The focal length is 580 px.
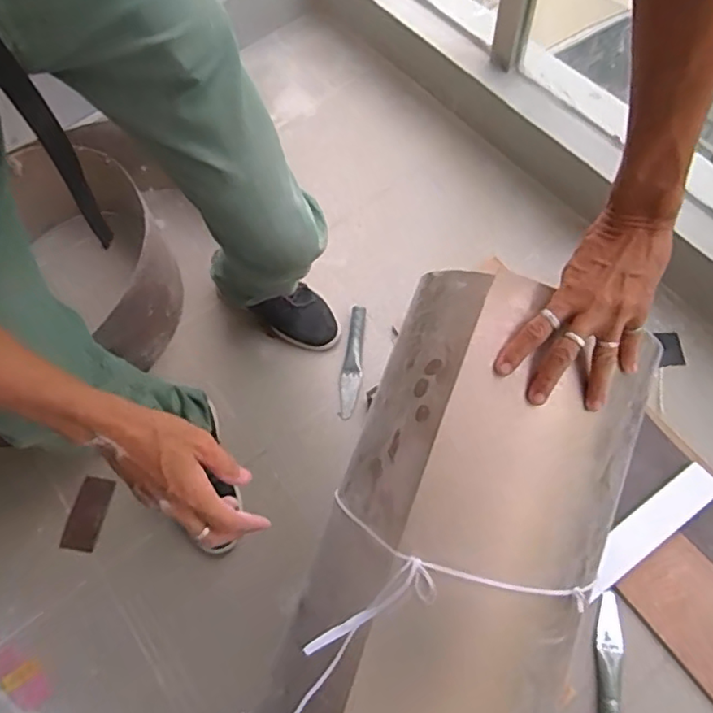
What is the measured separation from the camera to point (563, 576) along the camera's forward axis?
0.52 meters

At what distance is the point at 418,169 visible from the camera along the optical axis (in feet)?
4.06

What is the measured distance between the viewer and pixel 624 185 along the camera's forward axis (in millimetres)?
435

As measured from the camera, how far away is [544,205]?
1.13 m

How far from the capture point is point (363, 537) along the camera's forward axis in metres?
0.87

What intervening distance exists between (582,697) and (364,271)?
777 millimetres

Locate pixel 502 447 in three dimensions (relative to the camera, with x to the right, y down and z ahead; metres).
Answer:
(0.128, 0.080, 0.505)

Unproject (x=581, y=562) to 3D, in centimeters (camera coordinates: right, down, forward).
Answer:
(20.9, 19.1, 53.4)

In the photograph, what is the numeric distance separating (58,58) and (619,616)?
95.6 centimetres

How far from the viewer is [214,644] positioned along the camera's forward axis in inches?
33.47

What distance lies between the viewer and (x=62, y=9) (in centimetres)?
44.0

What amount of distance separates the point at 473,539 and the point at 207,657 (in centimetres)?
55.0

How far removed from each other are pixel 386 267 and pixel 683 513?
65.0 centimetres

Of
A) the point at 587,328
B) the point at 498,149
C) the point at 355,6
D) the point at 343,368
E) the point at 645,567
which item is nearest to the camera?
the point at 587,328

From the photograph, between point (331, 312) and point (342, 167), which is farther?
point (342, 167)

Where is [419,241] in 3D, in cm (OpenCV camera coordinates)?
(12.5, -22.6, 114.1)

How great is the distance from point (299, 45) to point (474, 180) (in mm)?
532

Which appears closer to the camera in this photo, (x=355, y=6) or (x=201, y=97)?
(x=201, y=97)

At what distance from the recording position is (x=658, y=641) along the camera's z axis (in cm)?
81.8

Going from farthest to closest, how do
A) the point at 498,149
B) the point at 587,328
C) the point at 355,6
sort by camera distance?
1. the point at 355,6
2. the point at 498,149
3. the point at 587,328

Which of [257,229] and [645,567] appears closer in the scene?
[257,229]

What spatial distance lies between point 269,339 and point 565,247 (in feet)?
1.89

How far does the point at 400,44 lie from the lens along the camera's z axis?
135.3 centimetres
